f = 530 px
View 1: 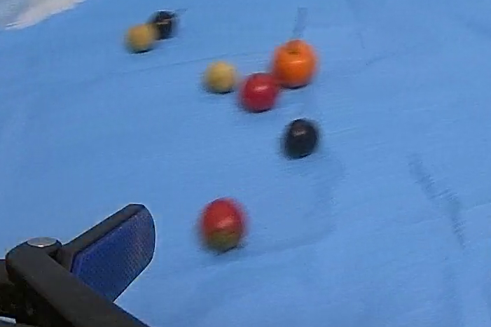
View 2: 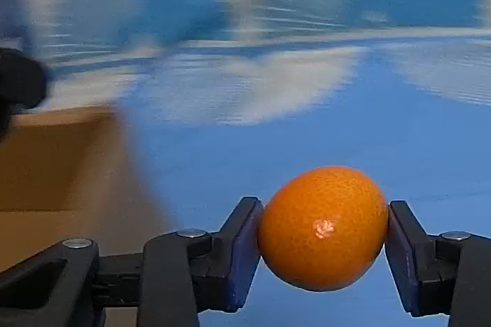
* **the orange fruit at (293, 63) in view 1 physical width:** 1.5 inches
